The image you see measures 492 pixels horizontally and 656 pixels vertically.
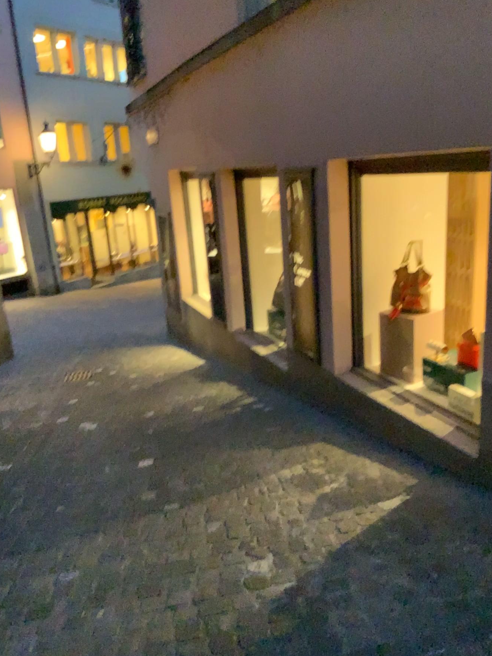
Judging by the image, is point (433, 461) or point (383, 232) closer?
point (433, 461)

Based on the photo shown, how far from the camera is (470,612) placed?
6.50ft

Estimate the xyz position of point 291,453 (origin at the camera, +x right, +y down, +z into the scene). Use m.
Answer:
(0.28, 0.77, 3.67)

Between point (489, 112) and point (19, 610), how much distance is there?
280 centimetres

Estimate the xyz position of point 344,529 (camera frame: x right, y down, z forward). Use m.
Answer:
(0.44, 0.90, 2.66)

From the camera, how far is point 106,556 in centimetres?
268

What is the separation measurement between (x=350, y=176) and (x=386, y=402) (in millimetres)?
1493

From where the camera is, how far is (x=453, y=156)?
290 centimetres

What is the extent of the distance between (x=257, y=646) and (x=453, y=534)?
1027mm

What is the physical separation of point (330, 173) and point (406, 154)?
87 cm

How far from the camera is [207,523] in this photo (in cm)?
287

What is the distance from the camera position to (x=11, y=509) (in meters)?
3.31

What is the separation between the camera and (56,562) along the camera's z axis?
8.83 feet

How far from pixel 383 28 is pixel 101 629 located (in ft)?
10.2

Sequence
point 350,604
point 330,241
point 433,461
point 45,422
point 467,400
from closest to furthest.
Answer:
point 350,604, point 433,461, point 467,400, point 330,241, point 45,422

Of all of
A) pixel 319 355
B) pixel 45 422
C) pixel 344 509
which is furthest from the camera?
pixel 45 422

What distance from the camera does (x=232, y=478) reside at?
11.1 feet

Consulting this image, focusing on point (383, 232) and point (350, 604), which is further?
point (383, 232)

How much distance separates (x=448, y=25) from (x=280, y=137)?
195 centimetres

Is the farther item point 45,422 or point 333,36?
point 45,422

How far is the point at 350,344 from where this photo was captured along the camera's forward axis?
4.28m

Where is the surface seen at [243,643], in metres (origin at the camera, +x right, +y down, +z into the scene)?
(-0.01, 1.04, 1.95)

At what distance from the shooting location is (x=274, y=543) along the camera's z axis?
2619mm
